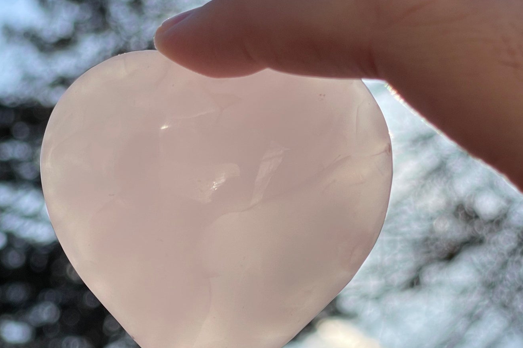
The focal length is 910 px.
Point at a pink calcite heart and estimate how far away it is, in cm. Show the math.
Location: (214, 203)
Endpoints: (44, 186), (384, 217)
Size in the image = √((384 − 44)² + (217 − 186)²) = 341 px
Actual size ≈ 5.8 cm
Depth = focal length × actual size ÷ size in the image = 910 × 5.8 ÷ 341 = 15.5 cm
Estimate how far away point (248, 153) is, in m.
0.152
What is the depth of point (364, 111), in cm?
15.5
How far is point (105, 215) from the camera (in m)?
0.156
